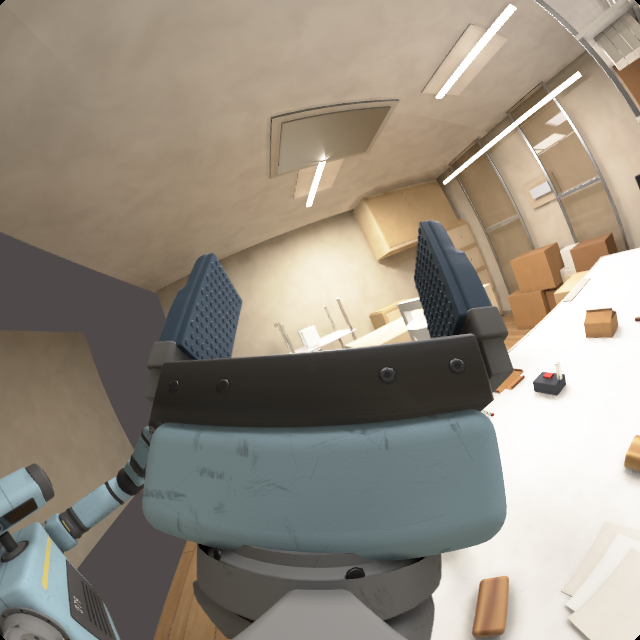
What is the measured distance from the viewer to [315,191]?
3.207 meters

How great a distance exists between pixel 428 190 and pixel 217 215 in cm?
365.6

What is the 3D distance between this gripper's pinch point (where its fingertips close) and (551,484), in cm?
77.9

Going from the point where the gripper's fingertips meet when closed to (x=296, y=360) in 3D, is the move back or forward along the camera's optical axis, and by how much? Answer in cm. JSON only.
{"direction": "back", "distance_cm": 5.9}

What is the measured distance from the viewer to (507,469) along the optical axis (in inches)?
22.02

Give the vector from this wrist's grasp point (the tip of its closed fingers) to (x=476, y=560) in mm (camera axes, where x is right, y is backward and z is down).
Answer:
(340, -220, 549)

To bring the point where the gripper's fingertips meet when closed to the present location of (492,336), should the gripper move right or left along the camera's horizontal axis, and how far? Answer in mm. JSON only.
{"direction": "right", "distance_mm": 51}

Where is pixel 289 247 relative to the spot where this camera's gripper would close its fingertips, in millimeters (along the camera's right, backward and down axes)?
(-510, -4269, -1186)

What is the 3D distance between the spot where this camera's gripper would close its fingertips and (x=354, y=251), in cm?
464.7

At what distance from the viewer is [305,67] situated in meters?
1.198

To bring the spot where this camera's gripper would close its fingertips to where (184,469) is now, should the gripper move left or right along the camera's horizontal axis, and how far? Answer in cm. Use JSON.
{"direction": "left", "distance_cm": 3.4}

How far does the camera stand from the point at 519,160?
2656mm

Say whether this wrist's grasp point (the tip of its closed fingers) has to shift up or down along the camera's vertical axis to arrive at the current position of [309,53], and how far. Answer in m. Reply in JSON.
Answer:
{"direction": "up", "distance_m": 1.603}

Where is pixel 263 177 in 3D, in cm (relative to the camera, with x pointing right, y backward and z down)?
(-57.0, -242.9, -143.7)

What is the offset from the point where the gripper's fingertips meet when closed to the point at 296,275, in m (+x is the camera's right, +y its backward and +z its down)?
(-0.386, -4.265, -0.704)

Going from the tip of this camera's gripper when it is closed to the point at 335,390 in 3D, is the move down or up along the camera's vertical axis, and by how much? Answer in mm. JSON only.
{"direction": "down", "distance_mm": 44}

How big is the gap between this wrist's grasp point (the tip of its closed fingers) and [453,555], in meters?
0.694

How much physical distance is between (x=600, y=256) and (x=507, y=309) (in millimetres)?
2563

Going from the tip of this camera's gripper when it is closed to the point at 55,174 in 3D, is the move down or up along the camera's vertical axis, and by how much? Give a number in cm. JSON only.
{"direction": "up", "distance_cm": 88.2}

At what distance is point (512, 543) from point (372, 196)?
4.517 meters
